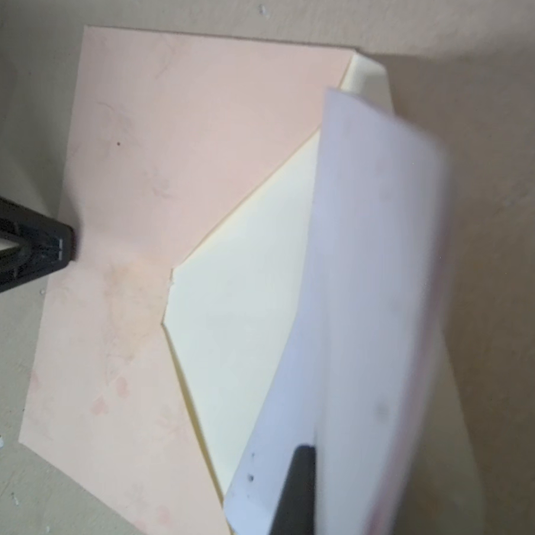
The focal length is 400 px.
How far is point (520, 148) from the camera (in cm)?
9.3
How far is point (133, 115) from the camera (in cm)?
14.2
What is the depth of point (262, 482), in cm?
11.3
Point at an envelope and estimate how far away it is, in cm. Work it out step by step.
Location: (197, 115)
Opposite edges: (108, 505), (246, 40)
Size in the image = √((246 - 108)² + (505 - 40)²) = 485 px
Actual size ≈ 16.2 cm
Depth = focal length × actual size / size in the image = 400 × 16.2 / 485 = 13.4 cm
